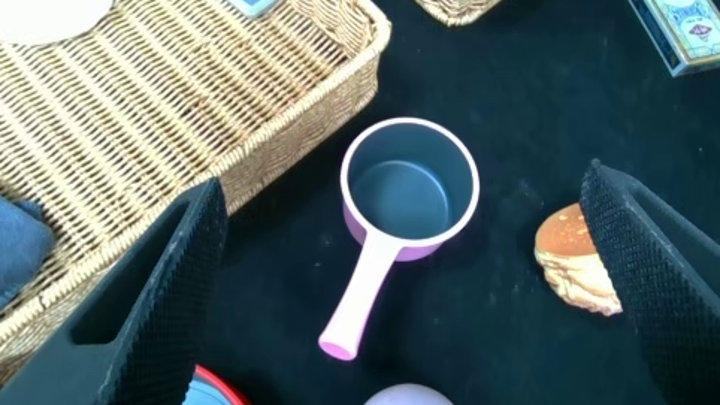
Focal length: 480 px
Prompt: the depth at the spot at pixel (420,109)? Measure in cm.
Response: 37.7

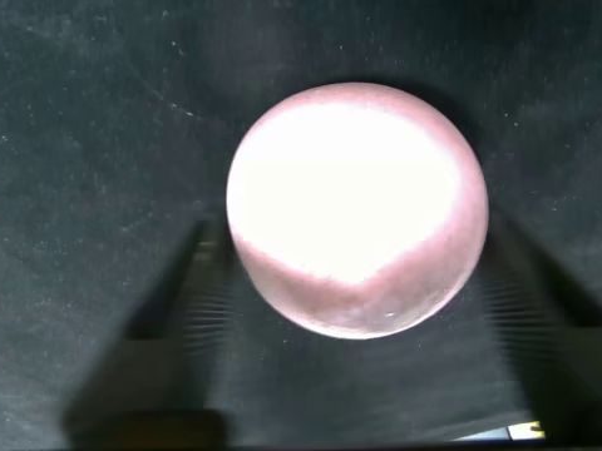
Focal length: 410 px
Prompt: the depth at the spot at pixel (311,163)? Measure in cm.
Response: 8.4

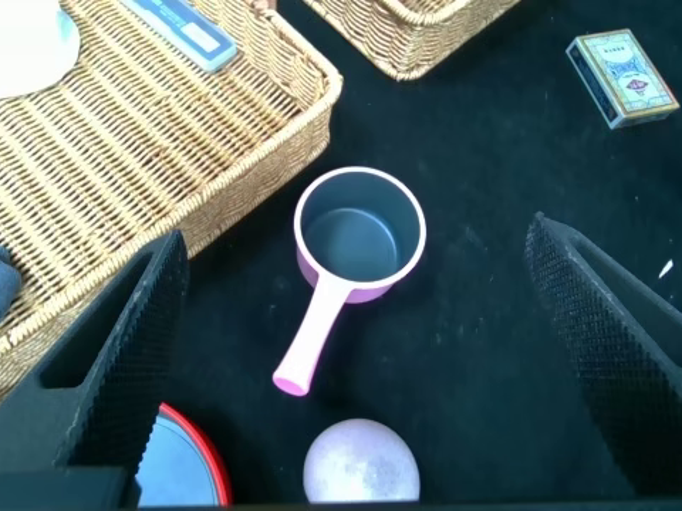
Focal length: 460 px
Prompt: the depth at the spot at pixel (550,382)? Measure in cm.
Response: 33.1

